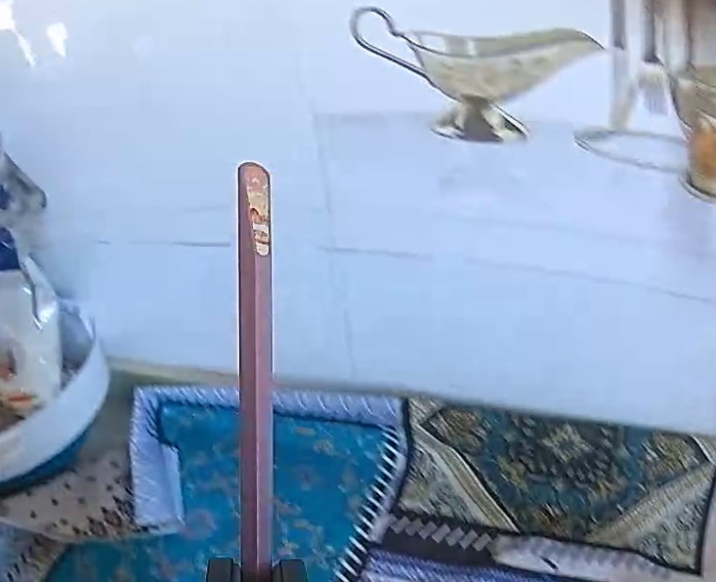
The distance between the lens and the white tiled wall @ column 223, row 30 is 13.5 inches.
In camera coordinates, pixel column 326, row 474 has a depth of 18.1 inches.
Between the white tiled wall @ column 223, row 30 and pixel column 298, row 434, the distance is 12.5 inches.
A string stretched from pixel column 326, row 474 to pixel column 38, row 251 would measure 12.9 inches.
